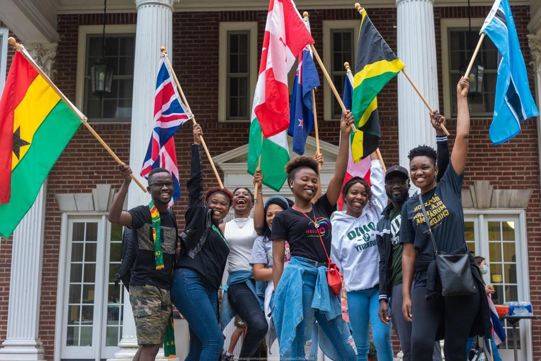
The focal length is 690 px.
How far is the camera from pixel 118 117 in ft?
41.8

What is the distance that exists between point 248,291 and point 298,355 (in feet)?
5.96

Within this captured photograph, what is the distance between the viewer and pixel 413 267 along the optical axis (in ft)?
16.2

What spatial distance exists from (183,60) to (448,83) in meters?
4.88

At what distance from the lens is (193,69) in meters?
12.7

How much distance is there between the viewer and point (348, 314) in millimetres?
5993

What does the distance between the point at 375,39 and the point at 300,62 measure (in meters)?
1.05

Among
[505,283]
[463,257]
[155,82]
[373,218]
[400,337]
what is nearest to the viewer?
[463,257]

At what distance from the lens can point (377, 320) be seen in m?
6.01

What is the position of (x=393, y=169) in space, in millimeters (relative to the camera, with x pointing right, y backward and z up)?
(1013, -5685, 91)

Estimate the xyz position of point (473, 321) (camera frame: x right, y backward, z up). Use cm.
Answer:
(135, -459, -94)

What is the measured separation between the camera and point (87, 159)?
12502mm

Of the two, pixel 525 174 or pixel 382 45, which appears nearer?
pixel 382 45

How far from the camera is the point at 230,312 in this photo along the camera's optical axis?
7.01 m

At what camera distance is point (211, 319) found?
578cm

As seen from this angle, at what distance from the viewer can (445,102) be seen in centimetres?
1244

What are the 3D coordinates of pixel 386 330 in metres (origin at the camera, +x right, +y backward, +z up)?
(1.00, -5.94, -1.30)

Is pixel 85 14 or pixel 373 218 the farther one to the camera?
pixel 85 14

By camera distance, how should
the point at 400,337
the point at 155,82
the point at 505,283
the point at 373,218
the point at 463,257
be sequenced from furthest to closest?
the point at 505,283
the point at 155,82
the point at 373,218
the point at 400,337
the point at 463,257

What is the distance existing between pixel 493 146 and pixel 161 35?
6.19m

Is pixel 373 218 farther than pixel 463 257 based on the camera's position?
Yes

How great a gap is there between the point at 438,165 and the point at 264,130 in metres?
2.55

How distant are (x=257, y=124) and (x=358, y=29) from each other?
229 inches
